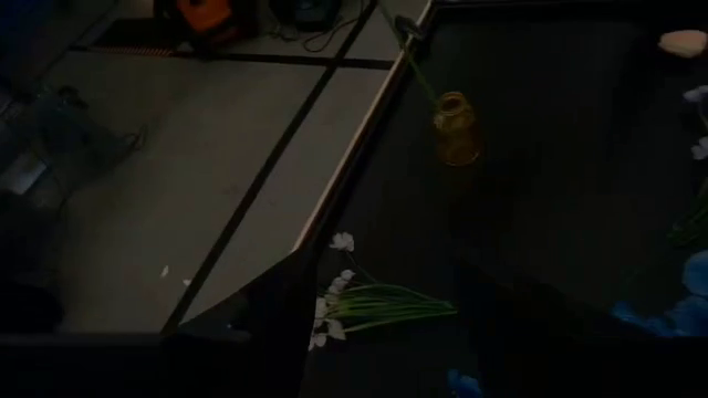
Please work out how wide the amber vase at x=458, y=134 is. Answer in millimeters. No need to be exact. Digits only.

54

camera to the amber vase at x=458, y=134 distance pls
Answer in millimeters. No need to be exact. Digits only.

461

